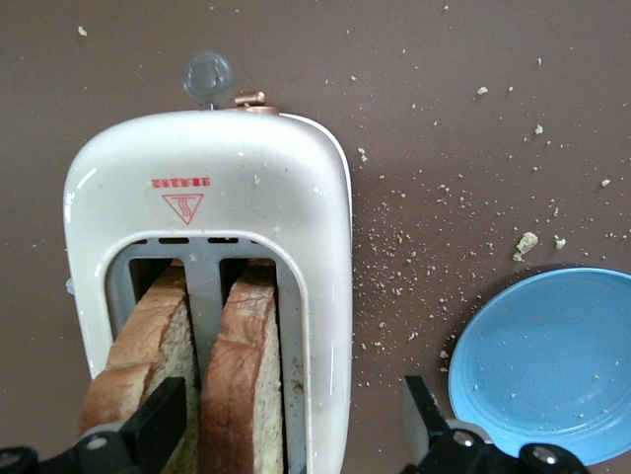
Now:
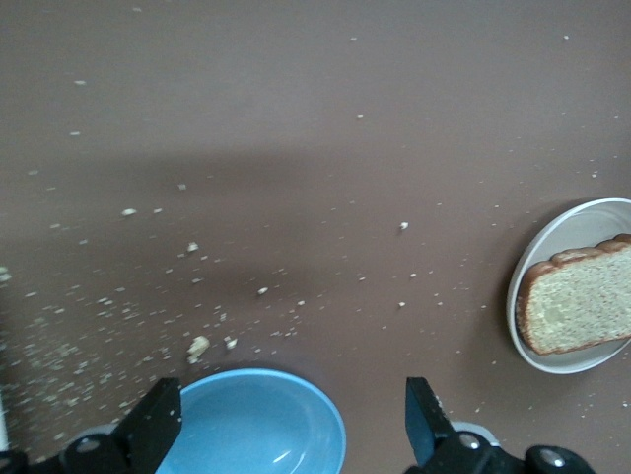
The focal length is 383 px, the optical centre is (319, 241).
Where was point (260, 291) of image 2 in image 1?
[602, 184]
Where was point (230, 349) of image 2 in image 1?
[557, 249]
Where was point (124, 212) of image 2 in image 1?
[478, 91]
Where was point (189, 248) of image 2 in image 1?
[535, 131]
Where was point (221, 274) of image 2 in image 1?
[563, 161]
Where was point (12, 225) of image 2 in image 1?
[377, 105]
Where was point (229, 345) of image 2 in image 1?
[558, 244]
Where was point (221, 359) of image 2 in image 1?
[545, 261]
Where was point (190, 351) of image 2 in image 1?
[517, 247]
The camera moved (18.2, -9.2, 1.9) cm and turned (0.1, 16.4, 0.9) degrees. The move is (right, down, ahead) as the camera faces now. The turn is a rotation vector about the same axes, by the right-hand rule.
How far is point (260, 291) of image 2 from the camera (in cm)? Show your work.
Same point in image 1: (602, 184)
Lens distortion: small
With the camera's turn undone = (602, 184) rotated by (-0.1, -16.4, -0.9) degrees = (458, 190)
Shift in x = 458 - 260 = 198 px
Pixels from centre = 458 - 319 = 139 px
Depth = (focal length × move right - pixels from centre × move ahead) / shift = (383 × 18.2 - 139 × 1.9) / 198 = (6970.6 - 264.1) / 198 = 6706.5 / 198 = 33.9 cm
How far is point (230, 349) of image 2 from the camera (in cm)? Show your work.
Same point in image 1: (557, 249)
Lens distortion: small
With the camera's turn undone = (557, 249) rotated by (-0.1, -16.4, -0.9) degrees = (425, 246)
Shift in x = 425 - 230 = 195 px
Pixels from centre = 425 - 319 = 106 px
Depth = (focal length × move right - pixels from centre × move ahead) / shift = (383 × 18.2 - 106 × 1.9) / 195 = (6970.6 - 201.4) / 195 = 6769.2 / 195 = 34.7 cm
